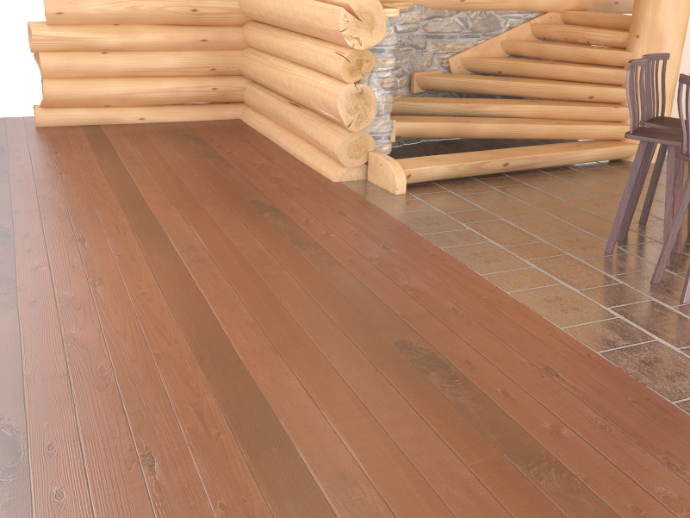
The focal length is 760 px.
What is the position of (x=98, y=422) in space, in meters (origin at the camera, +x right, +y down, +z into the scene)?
(-1.03, 0.69, 3.26)

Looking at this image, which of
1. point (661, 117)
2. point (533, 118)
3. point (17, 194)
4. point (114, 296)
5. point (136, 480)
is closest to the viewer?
point (136, 480)

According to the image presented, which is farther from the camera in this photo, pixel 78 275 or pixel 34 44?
pixel 34 44

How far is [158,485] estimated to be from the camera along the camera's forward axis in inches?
114

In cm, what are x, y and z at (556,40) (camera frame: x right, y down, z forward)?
(239, -247, 851)

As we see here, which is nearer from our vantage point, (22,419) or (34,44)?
(22,419)

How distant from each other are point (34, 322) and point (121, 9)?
5391 mm

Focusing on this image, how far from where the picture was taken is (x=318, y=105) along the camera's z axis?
7.06 meters

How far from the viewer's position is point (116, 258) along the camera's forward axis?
5005 mm

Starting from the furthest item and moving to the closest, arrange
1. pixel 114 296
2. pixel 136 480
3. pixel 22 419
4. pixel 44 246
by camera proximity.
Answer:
pixel 44 246, pixel 114 296, pixel 22 419, pixel 136 480

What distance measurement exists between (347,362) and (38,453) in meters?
1.44

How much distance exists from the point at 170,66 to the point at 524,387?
671 centimetres

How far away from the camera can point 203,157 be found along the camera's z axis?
7.58 meters

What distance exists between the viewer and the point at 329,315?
429cm

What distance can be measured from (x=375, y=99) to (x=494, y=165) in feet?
4.25

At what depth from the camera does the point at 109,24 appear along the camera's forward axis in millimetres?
8595

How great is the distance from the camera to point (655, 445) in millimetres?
3186

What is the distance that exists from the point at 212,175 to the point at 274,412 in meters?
3.98

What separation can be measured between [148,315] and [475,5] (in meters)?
5.56

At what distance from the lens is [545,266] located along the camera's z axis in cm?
506

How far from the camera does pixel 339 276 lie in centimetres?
482

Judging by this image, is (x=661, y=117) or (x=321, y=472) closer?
(x=321, y=472)

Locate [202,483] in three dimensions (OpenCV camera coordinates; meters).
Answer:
(-0.53, 0.84, 2.90)
